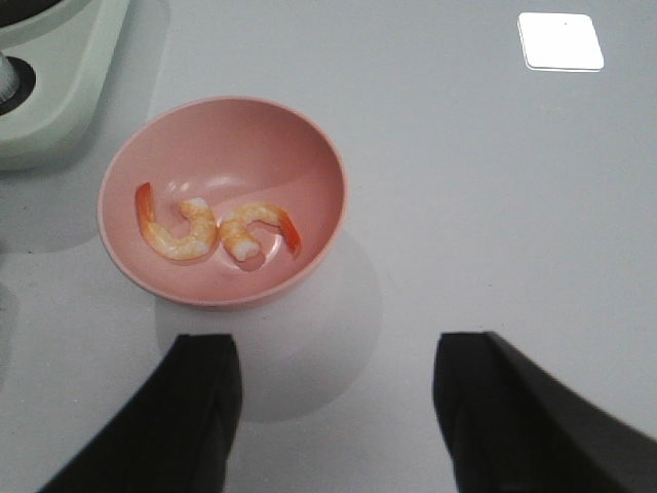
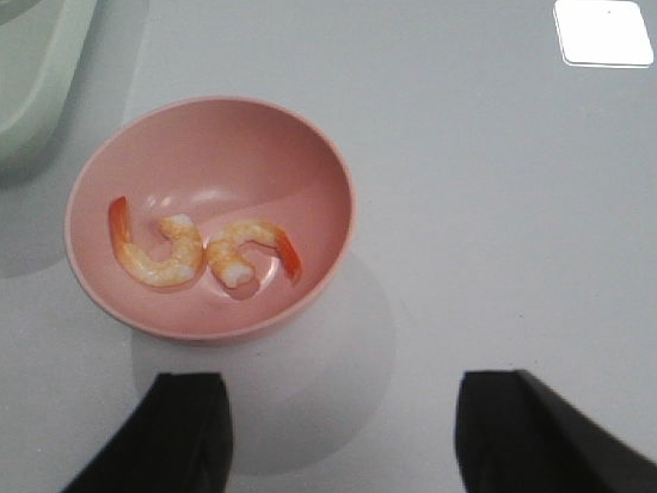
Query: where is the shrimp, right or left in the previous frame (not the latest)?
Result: left
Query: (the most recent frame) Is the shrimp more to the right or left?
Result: left
